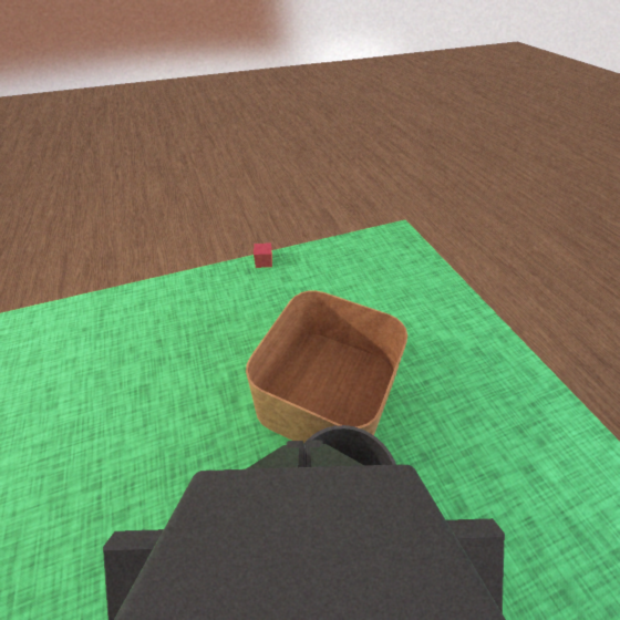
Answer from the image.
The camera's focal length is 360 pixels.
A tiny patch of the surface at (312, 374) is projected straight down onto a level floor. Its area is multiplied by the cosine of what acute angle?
0 deg.

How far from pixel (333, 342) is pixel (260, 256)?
20 centimeters.

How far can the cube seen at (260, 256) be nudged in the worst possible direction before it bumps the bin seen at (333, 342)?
16 centimeters.

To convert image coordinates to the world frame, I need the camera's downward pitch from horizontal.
48 deg.

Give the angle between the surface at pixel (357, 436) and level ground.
89 deg.

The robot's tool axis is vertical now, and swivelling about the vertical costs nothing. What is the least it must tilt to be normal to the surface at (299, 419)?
90 deg.

